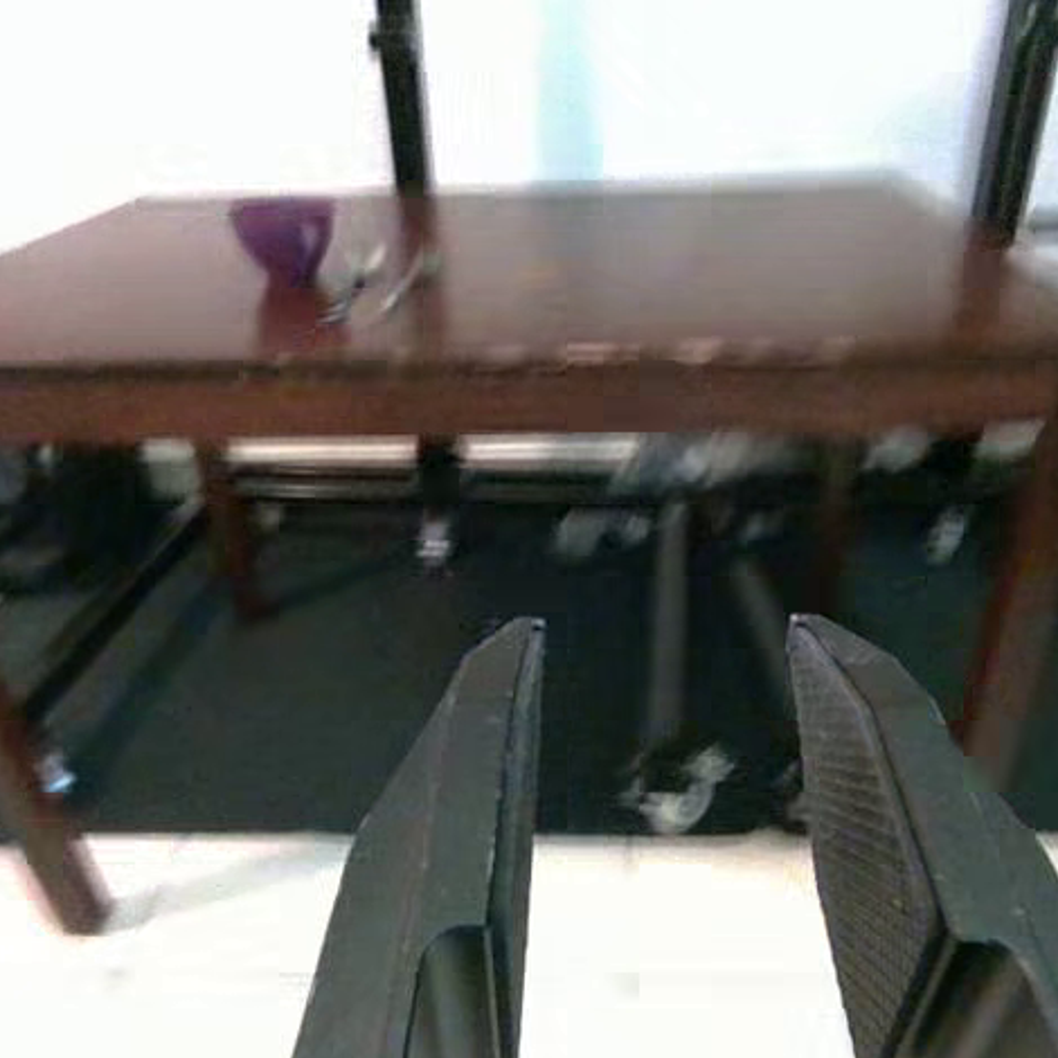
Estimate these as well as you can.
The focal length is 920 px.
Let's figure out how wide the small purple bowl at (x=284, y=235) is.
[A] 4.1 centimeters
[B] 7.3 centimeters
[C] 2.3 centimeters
[B]
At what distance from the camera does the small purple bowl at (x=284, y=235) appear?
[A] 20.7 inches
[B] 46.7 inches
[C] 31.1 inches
[C]
